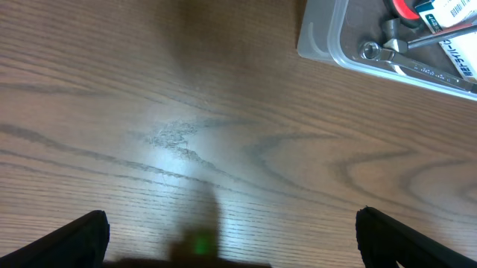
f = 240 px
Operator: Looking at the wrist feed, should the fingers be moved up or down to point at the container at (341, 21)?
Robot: up
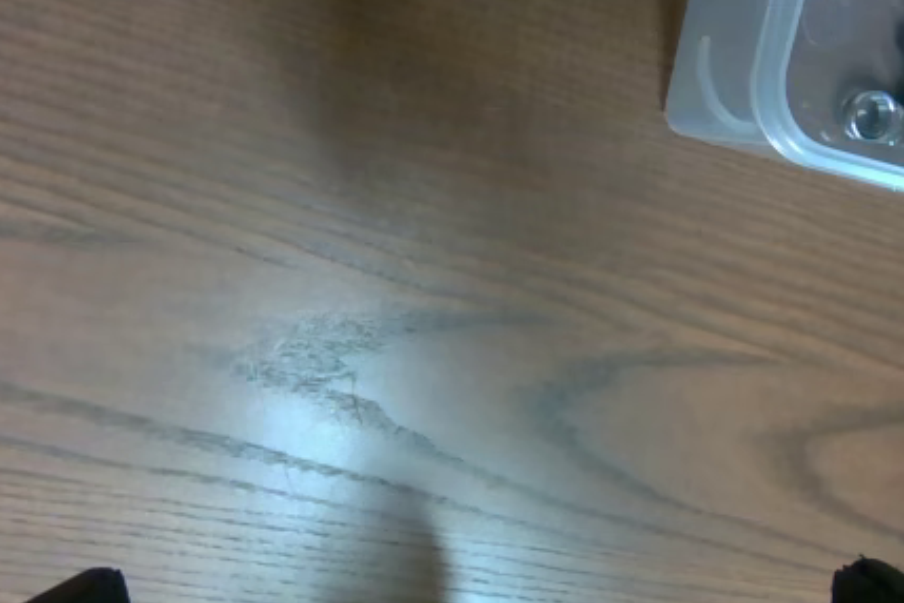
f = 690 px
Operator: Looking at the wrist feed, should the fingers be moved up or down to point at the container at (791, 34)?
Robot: up
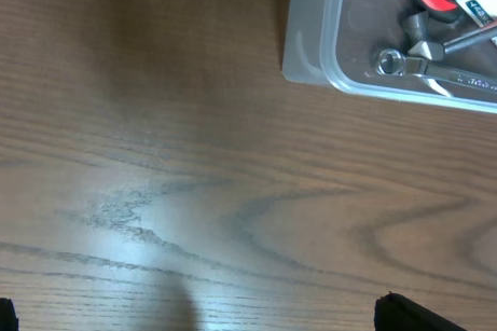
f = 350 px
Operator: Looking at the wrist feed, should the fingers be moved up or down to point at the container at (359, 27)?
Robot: up
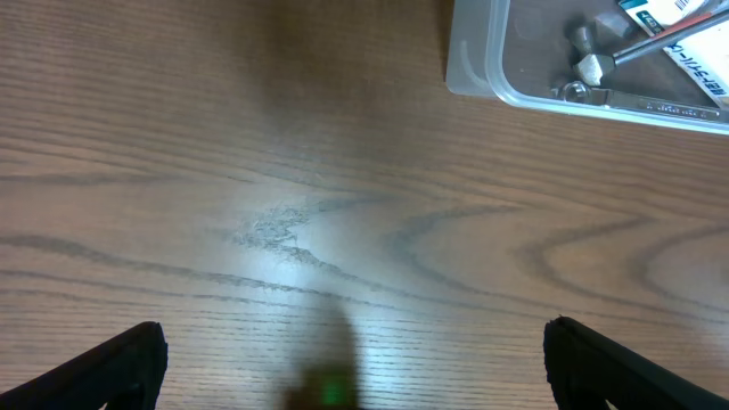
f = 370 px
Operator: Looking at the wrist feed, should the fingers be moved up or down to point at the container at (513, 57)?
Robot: up
